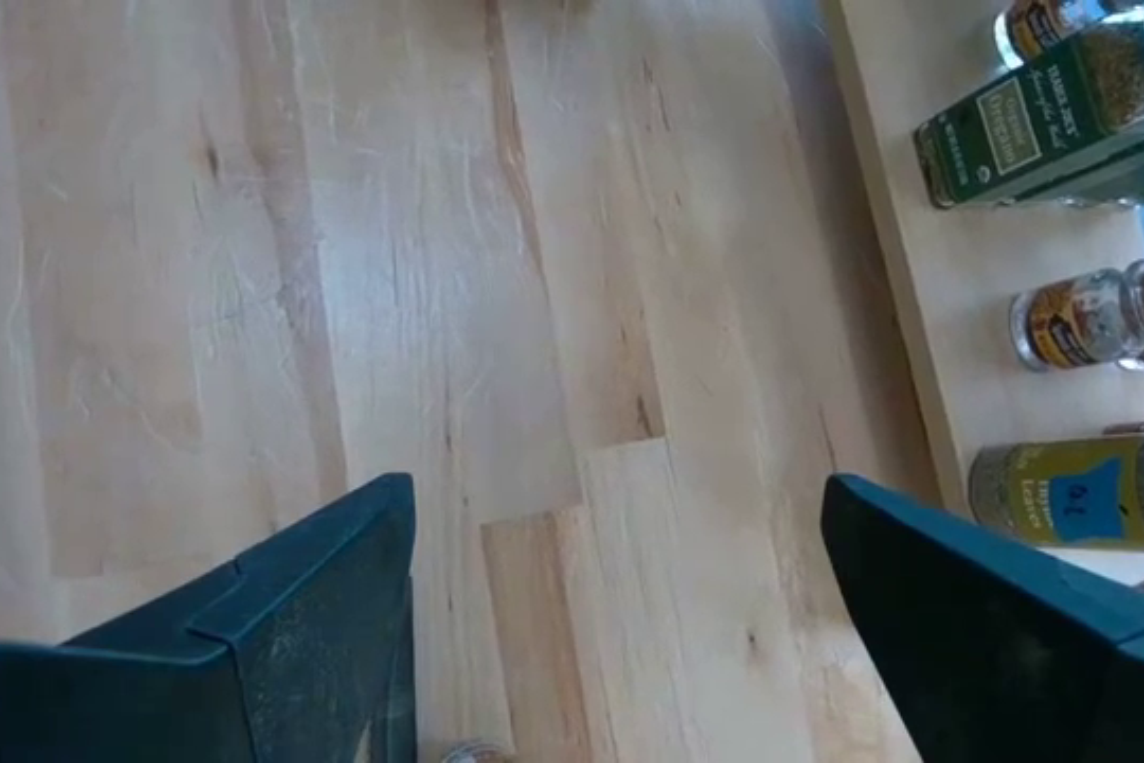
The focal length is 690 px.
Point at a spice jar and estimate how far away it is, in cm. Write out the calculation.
Pixel: (1111, 314)
Opposite edges: (1099, 272), (1118, 359)
Span in the image = √((1118 − 1099)² + (359 − 272)²) = 89 px
True span ≈ 3.9 cm
Distance from the camera = focal length × true span / span in the image = 690 × 3.9 / 89 = 30.2 cm
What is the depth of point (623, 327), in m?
0.291
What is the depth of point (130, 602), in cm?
20.5
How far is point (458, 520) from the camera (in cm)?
24.9
